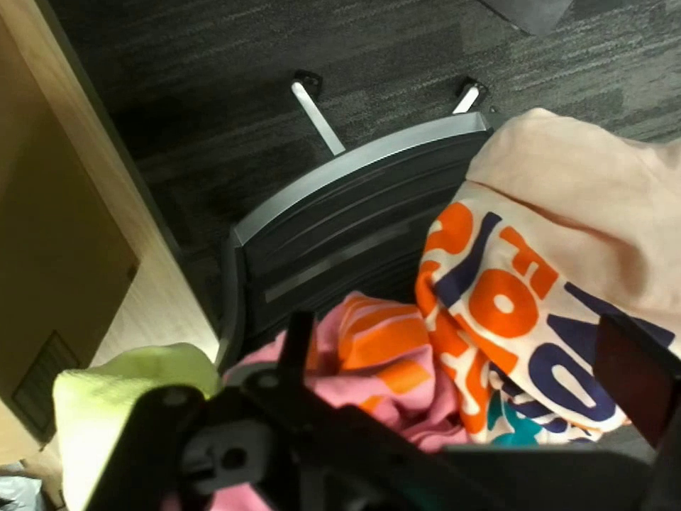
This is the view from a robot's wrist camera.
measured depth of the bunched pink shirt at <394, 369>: 21.3 cm
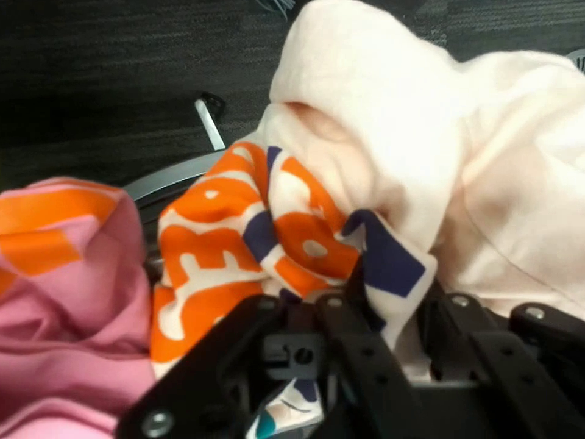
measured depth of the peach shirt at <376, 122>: 14.6 cm
